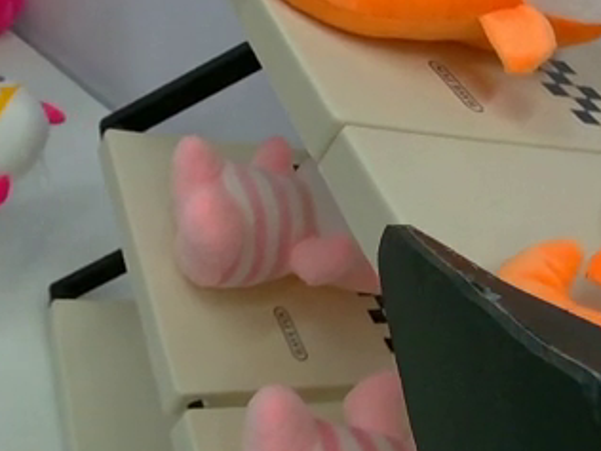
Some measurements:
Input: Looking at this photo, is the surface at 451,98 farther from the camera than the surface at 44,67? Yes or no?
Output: No.
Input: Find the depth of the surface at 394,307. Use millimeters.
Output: Close to 148 mm.
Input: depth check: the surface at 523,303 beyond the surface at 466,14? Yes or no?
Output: No.
